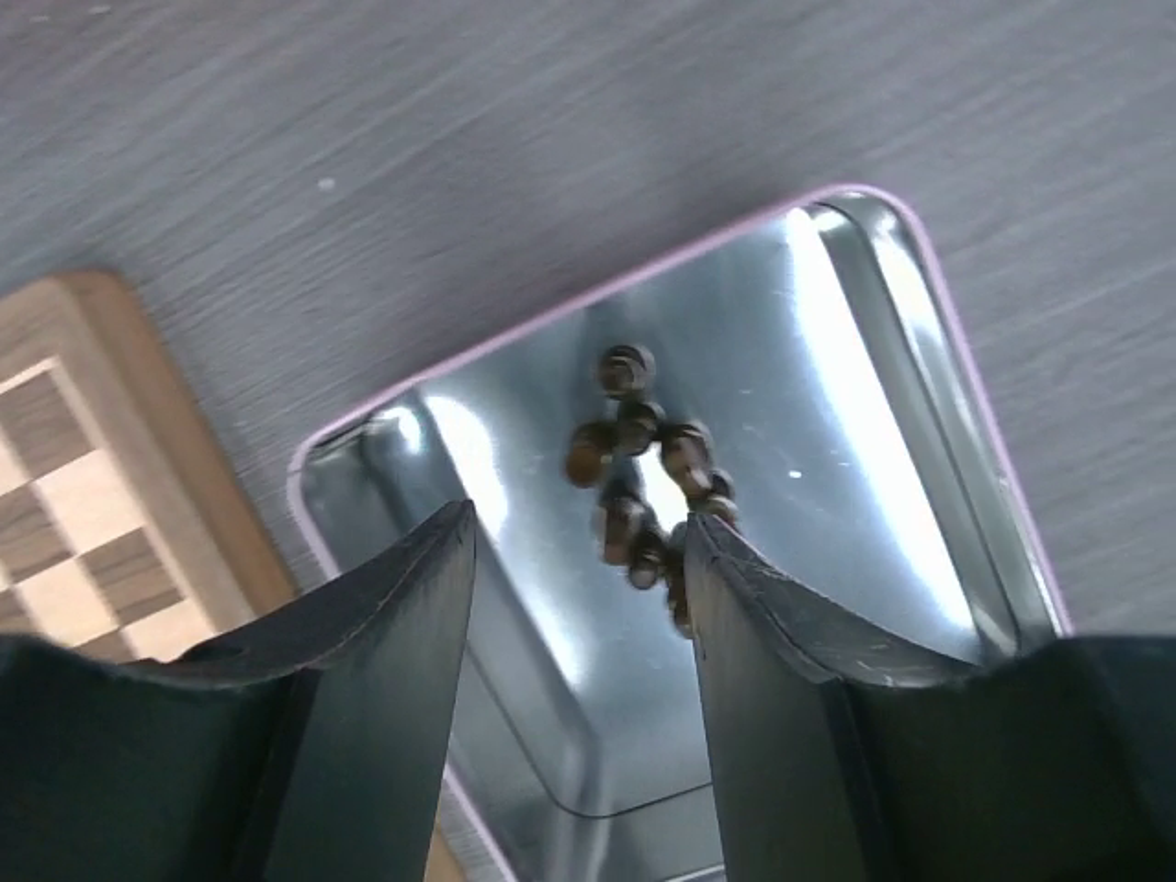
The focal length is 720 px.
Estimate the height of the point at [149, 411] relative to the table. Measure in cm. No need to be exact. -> approx. 2 cm
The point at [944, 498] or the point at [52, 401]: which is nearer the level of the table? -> the point at [944, 498]
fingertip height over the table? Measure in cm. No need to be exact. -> approx. 10 cm
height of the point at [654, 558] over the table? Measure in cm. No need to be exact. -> approx. 3 cm
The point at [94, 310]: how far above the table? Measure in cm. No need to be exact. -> approx. 2 cm
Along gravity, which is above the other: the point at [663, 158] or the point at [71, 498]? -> the point at [71, 498]
